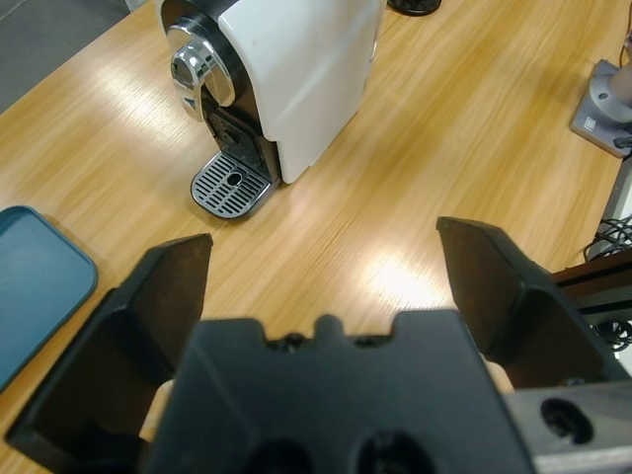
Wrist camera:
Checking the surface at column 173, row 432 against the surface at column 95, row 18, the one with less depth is the surface at column 173, row 432.
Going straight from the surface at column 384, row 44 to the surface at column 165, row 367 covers 23 inches.
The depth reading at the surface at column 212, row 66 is 9 inches.
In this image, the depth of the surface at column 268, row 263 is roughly 14 inches.
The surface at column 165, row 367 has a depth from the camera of 3 inches.
